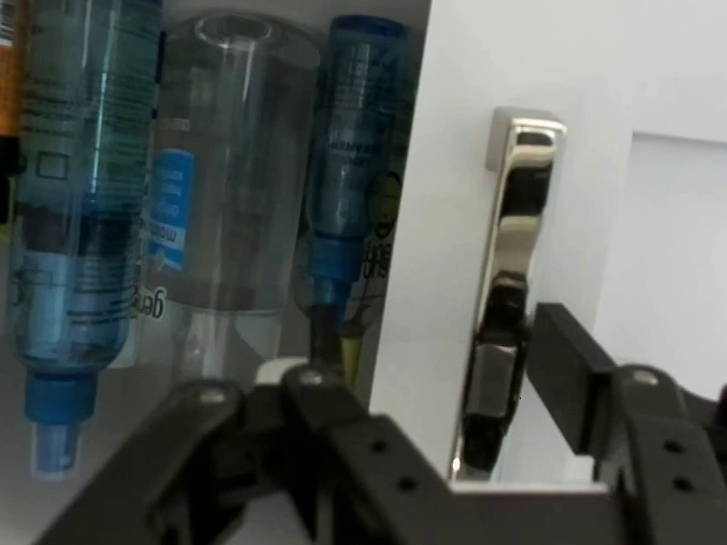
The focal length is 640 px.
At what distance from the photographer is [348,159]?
0.254 metres

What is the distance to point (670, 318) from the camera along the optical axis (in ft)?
0.583

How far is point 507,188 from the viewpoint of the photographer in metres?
0.148

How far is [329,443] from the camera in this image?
9.7 centimetres

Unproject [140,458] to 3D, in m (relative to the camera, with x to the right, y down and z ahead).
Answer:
(-0.035, 0.029, 0.097)

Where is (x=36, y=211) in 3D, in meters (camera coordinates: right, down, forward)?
(-0.121, -0.023, 0.228)

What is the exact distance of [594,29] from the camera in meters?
0.170

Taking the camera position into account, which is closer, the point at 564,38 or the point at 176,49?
the point at 564,38

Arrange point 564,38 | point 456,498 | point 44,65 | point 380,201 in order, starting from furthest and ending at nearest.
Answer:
point 380,201
point 44,65
point 564,38
point 456,498

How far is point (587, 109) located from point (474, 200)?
0.121 feet

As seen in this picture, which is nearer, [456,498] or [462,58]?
[456,498]

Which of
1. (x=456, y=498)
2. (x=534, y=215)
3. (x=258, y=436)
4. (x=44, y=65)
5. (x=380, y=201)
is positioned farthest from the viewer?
(x=380, y=201)

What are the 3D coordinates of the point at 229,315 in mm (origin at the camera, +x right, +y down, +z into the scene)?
(-59, 19, 277)

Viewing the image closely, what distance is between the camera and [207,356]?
277mm

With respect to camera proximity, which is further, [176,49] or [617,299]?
[176,49]

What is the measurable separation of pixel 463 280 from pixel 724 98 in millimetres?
80

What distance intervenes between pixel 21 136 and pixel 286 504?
22.1 cm

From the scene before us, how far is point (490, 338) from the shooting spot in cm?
15.6

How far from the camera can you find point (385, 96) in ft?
0.829

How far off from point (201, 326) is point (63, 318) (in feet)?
0.197

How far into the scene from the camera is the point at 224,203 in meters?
0.271

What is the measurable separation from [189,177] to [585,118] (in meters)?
0.161

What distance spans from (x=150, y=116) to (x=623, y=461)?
0.211 metres
